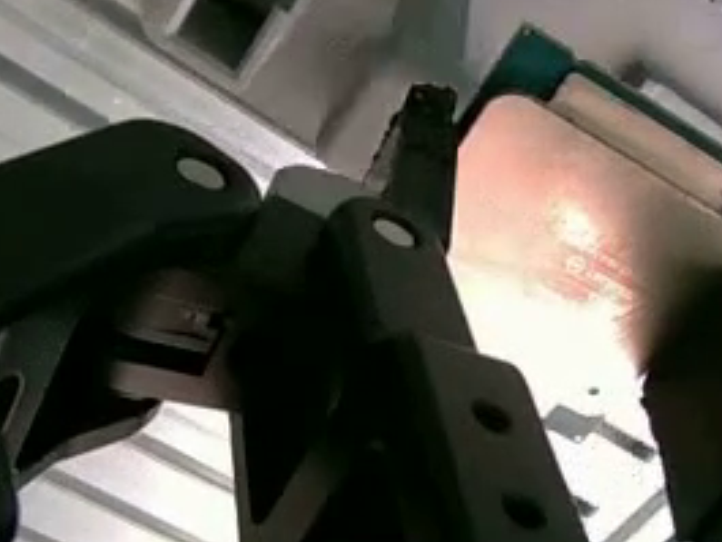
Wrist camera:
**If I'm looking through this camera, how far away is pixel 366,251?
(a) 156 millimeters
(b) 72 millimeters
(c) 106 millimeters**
c

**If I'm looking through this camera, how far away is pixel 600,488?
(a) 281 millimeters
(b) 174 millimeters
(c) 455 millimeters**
c

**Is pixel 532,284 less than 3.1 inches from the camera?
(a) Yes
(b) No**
b

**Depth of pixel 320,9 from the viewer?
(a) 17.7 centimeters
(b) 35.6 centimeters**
b

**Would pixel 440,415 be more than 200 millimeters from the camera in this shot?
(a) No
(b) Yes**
a

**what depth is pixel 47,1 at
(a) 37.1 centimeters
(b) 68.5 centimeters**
a

